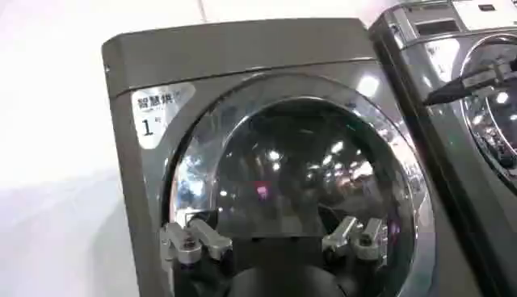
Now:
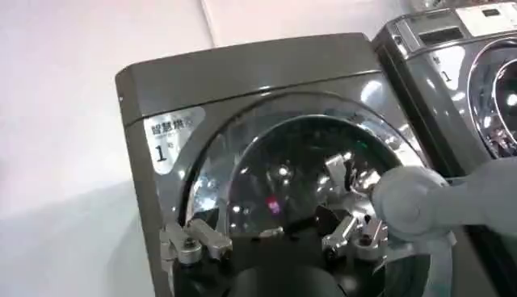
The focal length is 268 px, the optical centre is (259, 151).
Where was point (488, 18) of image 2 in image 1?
[483, 13]
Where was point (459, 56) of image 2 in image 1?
[453, 48]
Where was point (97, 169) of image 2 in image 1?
[82, 148]
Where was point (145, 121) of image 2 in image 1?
[131, 94]
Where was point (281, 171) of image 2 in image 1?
[271, 155]
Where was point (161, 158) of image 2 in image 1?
[148, 132]
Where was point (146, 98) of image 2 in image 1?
[134, 71]
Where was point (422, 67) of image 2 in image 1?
[416, 57]
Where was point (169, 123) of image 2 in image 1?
[157, 98]
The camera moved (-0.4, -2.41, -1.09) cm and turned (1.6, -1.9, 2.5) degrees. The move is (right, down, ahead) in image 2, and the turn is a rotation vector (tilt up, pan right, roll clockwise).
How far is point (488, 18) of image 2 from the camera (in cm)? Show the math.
Same point in image 1: (483, 13)
Lens distortion: small
Corrected for the turn = (483, 13) rotated by (-1.6, 1.9, -2.5) degrees = (489, 9)
Shift in y = 9 - 18 = -9 px, too small to triangulate
Estimated depth ≈ 84.8 cm
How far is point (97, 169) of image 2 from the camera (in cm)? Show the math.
Same point in image 1: (82, 148)
Lens distortion: small
Corrected for the turn = (82, 148) rotated by (-1.6, 1.9, -2.5) degrees = (95, 163)
Shift in y = 163 - 169 = -6 px, too small to triangulate
Estimated depth ≈ 118.9 cm
